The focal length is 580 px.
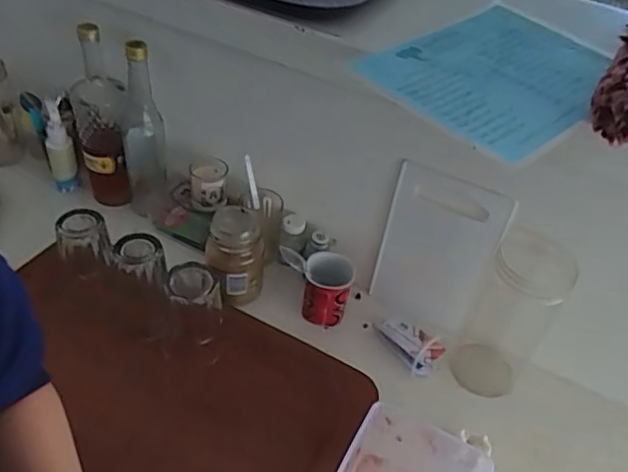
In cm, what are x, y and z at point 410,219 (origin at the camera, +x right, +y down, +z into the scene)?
(12.3, -2.1, 74.2)

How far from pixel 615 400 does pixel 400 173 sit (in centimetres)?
40.2

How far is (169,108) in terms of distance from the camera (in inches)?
31.48

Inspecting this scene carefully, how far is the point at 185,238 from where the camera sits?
86.5cm

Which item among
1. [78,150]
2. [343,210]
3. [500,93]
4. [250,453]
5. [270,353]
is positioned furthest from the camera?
[78,150]

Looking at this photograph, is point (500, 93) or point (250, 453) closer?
point (500, 93)

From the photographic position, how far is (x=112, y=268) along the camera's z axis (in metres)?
0.76

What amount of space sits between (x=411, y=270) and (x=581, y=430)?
0.28 meters

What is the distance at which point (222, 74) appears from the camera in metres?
0.72

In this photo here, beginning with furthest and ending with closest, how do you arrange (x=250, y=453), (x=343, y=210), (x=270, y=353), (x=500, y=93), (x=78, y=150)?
(x=78, y=150)
(x=343, y=210)
(x=270, y=353)
(x=250, y=453)
(x=500, y=93)

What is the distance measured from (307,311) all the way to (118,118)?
381 mm

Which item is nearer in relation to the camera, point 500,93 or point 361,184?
point 500,93

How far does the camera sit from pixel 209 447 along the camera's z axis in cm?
63.8

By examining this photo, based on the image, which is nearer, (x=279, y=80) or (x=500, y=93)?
(x=500, y=93)

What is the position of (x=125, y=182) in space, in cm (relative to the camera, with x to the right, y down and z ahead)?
(-28.6, -8.1, 88.6)

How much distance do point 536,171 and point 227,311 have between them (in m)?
0.41

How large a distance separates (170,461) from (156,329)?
0.16 meters

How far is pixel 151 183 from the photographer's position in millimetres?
854

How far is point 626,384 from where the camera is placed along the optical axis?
72.9 cm

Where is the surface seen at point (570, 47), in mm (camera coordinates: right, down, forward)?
(289, -212, 657)

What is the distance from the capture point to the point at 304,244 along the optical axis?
82.5cm

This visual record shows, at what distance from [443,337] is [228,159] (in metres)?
0.39

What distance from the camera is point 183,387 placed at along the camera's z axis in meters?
0.68
